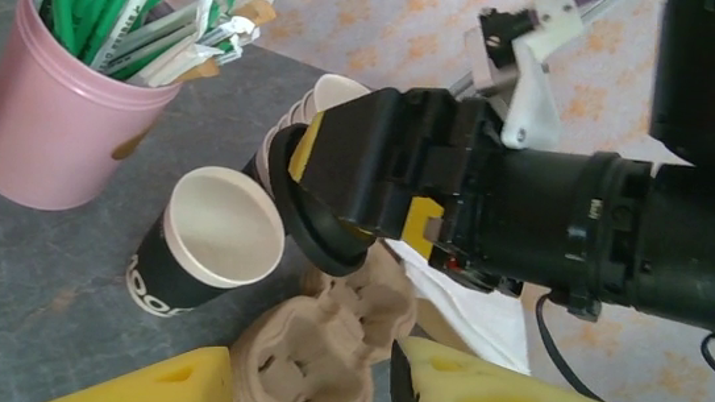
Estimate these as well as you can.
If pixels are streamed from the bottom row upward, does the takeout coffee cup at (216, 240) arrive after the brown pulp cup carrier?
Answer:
yes
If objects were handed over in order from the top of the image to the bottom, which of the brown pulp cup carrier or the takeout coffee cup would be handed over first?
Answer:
the takeout coffee cup
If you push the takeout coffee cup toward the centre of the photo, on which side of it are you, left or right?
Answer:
left
